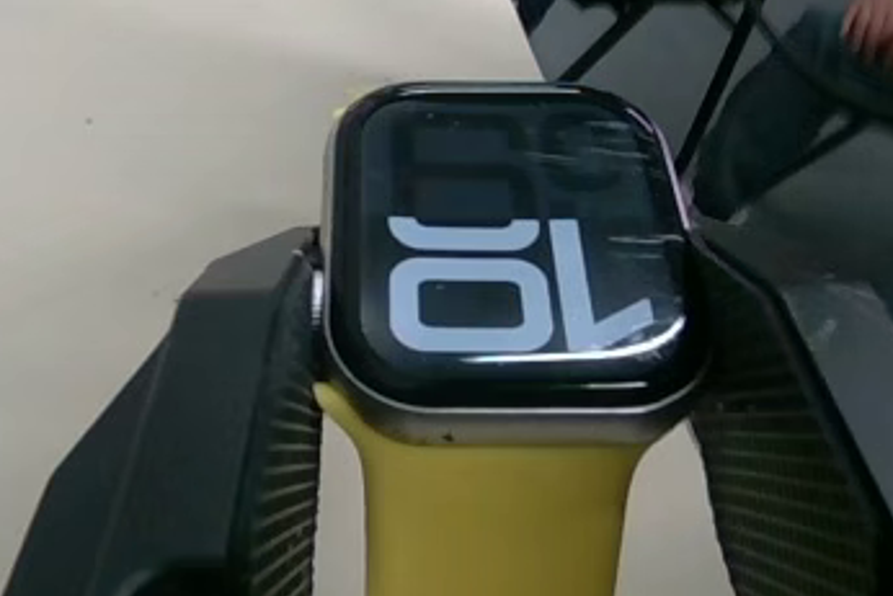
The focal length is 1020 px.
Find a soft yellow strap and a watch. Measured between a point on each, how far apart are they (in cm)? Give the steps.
Soft yellow strap: at (491, 540), depth ≈ 8.8 cm
Watch: at (514, 336), depth ≈ 8.5 cm
Offset across the image ≈ 1.8 cm
Depth offset = 8.8 − 8.5 = 0.3 cm
Distance = √(offset across the image² + depth offset²) = √(1.8² + 0.3²) = 1.8 cm
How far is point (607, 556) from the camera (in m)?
0.091
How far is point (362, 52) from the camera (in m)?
0.357
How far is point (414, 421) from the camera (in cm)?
8.3
